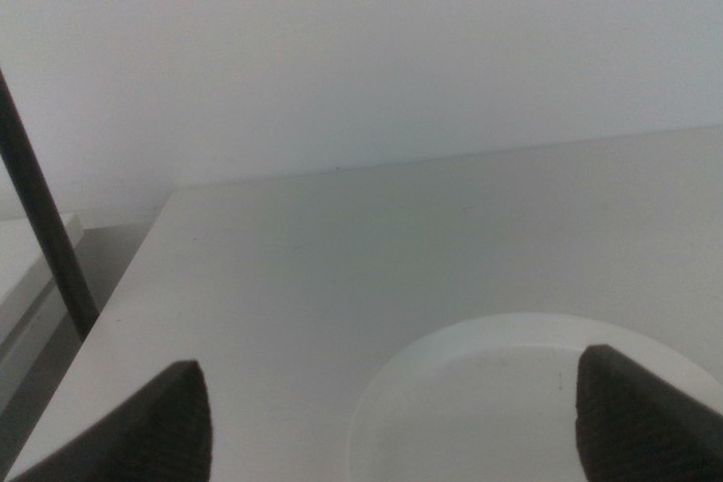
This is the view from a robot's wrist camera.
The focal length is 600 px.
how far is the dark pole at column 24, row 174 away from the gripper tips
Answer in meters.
0.378
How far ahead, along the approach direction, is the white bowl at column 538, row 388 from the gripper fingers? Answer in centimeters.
17.7
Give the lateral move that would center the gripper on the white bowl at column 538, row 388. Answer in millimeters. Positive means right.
83
